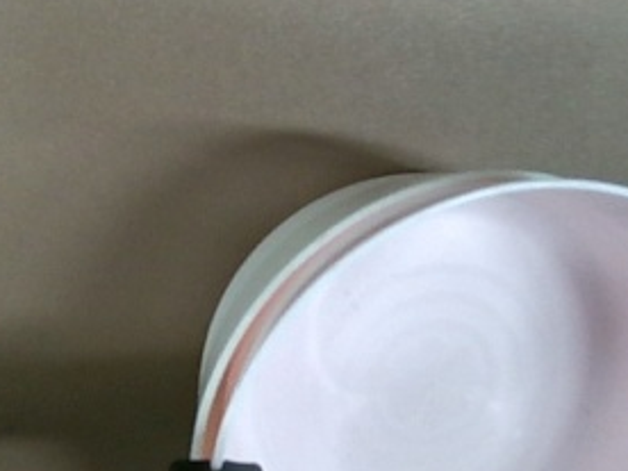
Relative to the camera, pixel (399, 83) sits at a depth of 19.7cm.
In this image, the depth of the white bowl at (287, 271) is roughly 16.5cm.
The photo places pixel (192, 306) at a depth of 19.6cm.
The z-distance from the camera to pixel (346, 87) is 19.4cm.
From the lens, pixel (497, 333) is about 20.3cm away.
